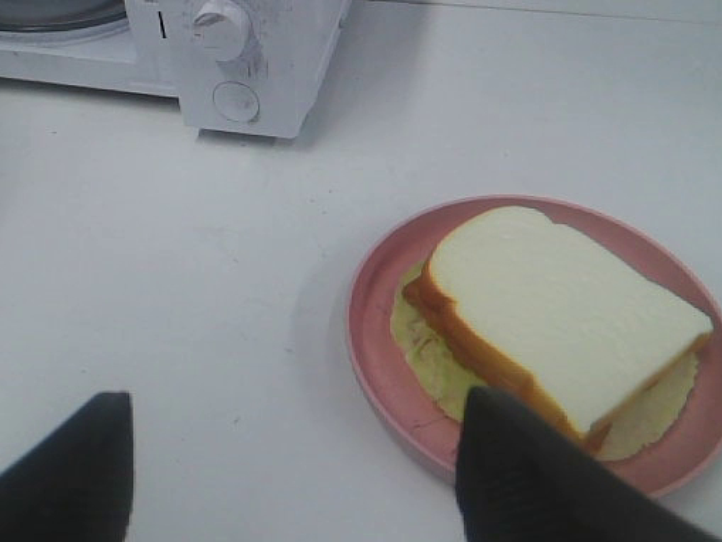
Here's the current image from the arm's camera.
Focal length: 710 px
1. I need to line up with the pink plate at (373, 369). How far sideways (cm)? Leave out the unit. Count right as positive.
5.0
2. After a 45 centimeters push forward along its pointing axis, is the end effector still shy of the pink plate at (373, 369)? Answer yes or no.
no
